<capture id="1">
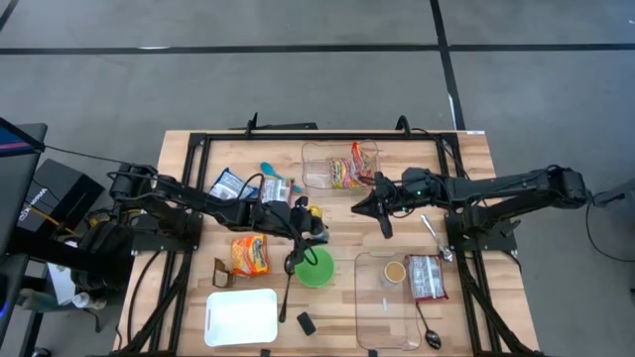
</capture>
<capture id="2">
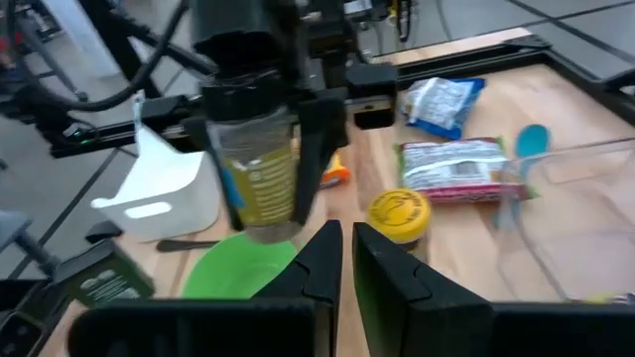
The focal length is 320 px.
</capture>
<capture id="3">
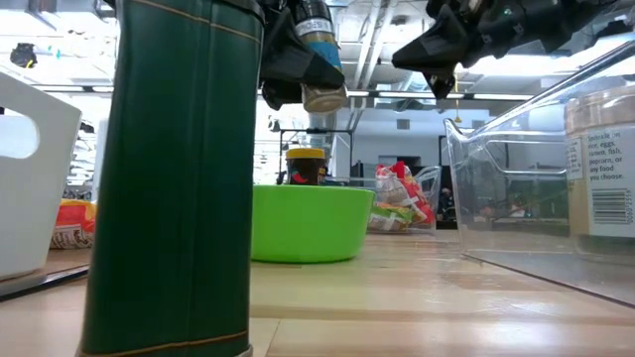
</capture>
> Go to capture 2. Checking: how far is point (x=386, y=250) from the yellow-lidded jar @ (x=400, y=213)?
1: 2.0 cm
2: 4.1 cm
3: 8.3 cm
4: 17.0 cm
4
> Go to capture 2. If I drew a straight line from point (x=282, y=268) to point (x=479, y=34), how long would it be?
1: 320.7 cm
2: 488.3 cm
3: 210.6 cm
1
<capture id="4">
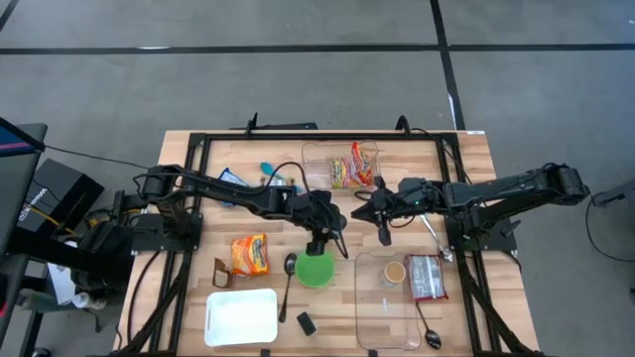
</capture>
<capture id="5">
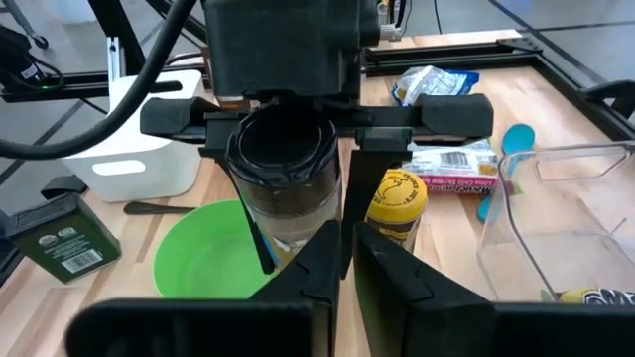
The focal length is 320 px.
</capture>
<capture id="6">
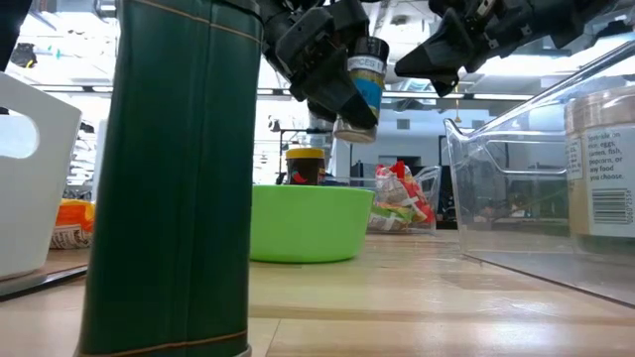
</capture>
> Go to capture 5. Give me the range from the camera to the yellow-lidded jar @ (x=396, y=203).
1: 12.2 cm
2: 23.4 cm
2
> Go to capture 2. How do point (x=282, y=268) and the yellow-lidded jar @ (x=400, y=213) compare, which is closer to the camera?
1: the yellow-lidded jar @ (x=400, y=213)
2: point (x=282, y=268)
1
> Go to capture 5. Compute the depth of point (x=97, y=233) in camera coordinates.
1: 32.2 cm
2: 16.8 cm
1
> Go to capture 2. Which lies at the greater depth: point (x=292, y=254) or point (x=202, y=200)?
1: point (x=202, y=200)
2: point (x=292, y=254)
1
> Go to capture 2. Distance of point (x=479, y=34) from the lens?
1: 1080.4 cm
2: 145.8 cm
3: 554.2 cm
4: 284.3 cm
4
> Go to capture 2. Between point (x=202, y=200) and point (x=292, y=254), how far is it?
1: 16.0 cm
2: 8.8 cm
1
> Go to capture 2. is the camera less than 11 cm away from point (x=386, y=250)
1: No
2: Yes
2
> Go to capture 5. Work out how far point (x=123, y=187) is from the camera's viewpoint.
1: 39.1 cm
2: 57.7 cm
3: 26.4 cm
1
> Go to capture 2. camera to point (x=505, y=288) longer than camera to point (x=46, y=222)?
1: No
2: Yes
1
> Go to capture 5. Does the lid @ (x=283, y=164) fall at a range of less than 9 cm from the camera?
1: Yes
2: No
2
